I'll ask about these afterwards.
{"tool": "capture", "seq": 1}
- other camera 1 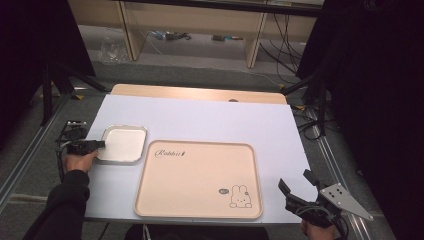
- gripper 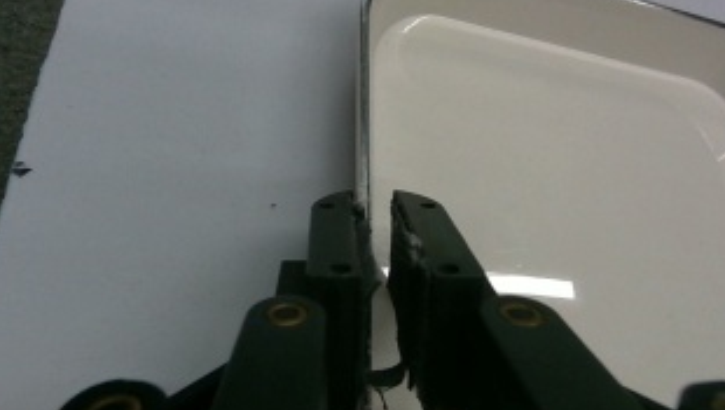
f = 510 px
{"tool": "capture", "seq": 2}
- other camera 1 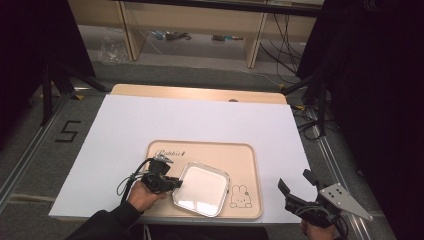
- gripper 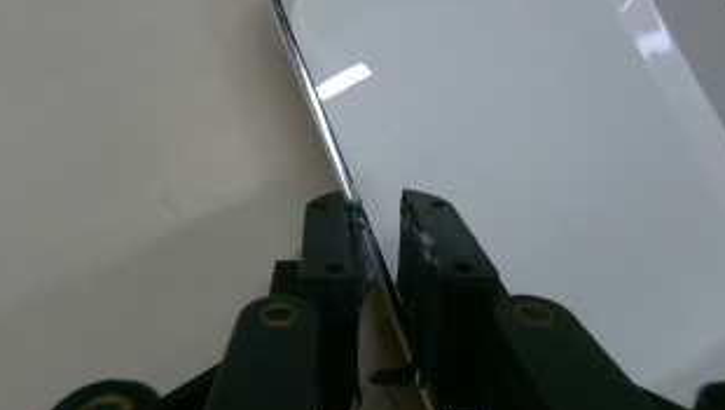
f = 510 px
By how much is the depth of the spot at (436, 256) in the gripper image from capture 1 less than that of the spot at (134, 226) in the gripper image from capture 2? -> 44 mm
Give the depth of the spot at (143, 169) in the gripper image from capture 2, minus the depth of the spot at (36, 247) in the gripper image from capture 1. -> 24 mm
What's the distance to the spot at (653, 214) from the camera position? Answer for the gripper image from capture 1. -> about 170 mm
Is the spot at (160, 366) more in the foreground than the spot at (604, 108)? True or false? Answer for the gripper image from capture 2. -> true
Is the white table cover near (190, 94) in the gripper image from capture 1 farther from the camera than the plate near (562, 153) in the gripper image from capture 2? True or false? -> false
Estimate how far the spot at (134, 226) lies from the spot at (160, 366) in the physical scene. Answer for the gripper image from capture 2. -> about 35 mm
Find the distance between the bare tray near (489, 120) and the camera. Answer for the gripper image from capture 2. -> about 186 mm
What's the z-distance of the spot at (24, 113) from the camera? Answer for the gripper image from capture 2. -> about 120 mm
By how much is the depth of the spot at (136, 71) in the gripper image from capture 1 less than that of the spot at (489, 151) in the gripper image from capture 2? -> 59 mm
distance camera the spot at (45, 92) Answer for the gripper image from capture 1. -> about 115 mm
